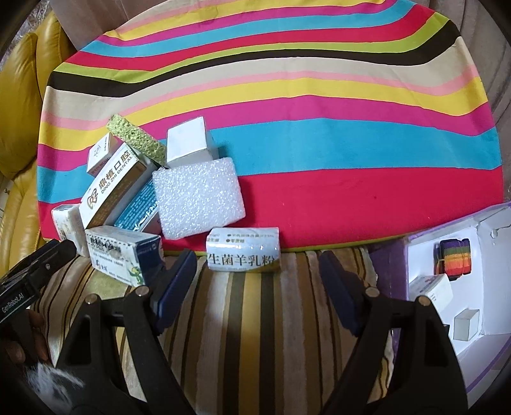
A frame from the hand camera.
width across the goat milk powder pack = 3.0 centimeters
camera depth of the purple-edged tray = 13.5 centimeters
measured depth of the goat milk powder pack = 11.9 centimeters
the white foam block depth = 13.2 centimeters
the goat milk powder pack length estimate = 4.7 centimeters
